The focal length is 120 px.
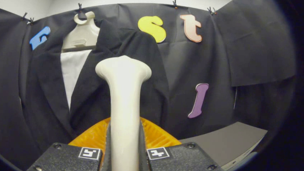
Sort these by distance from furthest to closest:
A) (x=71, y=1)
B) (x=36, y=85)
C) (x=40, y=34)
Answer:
(x=71, y=1) > (x=40, y=34) > (x=36, y=85)

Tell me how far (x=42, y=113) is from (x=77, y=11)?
0.988m

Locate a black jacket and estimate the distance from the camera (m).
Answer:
[52,91], 0.191 m

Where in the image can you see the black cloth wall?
(252, 48)

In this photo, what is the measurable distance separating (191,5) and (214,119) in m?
1.203

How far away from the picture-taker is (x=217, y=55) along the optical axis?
2.610 feet

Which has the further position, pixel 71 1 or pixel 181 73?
pixel 71 1

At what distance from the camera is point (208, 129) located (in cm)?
83.6

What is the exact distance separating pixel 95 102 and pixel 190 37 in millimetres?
796

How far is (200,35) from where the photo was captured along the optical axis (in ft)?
2.495

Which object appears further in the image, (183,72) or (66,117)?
(183,72)

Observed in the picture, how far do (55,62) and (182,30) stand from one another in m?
0.823

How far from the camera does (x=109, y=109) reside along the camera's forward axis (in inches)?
8.74

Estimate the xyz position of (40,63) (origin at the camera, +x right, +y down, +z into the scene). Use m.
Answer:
(-0.266, -0.052, 0.177)

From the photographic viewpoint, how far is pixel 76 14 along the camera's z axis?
63.1 cm

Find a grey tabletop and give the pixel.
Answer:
(227,143)

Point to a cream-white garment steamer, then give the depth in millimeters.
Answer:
(123, 109), 116 millimeters

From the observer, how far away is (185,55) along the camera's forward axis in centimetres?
75.0

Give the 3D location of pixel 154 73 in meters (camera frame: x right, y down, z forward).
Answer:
(0.006, -0.029, 0.256)

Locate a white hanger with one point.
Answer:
(82, 35)

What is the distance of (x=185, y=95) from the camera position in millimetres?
777

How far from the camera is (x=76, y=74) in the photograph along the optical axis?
0.213 m
